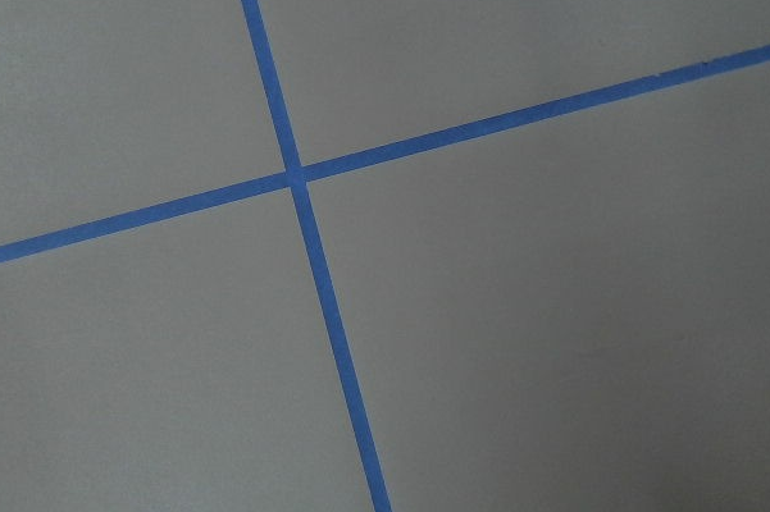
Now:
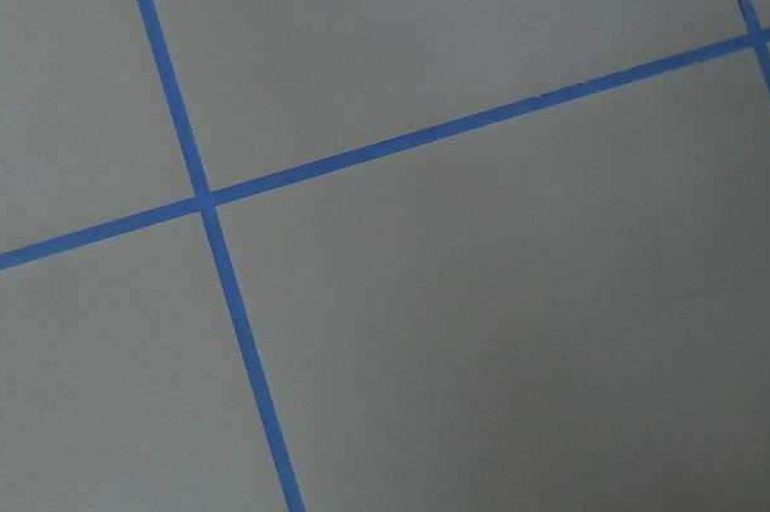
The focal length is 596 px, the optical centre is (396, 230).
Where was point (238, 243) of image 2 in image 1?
[329, 222]
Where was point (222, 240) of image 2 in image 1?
[312, 218]
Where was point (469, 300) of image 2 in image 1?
[571, 293]
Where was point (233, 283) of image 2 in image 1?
[323, 264]
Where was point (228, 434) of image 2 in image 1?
[313, 419]
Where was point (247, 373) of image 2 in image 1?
[334, 357]
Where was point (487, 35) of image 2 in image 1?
[604, 6]
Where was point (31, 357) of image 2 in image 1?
[117, 330]
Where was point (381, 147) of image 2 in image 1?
[483, 126]
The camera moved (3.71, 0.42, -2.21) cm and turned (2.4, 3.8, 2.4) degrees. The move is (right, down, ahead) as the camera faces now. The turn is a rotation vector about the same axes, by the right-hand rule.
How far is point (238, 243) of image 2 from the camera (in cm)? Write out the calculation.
Same point in image 1: (329, 222)
Lens distortion: small
Without the rotation = (329, 222) rotated by (-2.4, -3.8, -2.4) degrees = (289, 251)
Disparity in x = 289 - 238 = 51 px
Pixels from centre = 289 - 396 = -107 px
Depth = (focal length · move right - pixels from centre · move ahead) / disparity = (596 · 3.71 - (-107) · (-2.21)) / 51 = (2211.16 - 236.47) / 51 = 1974.69 / 51 = 38.7 cm
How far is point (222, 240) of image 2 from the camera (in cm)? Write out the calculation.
Same point in image 1: (312, 218)
Lens distortion: small
Without the rotation = (312, 218) rotated by (-2.4, -3.8, -2.4) degrees = (271, 247)
Disparity in x = 271 - 222 = 49 px
Pixels from centre = 271 - 396 = -125 px
Depth = (focal length · move right - pixels from centre · move ahead) / disparity = (596 · 3.71 - (-125) · (-2.21)) / 49 = (2211.16 - 276.25) / 49 = 1934.91 / 49 = 39.5 cm
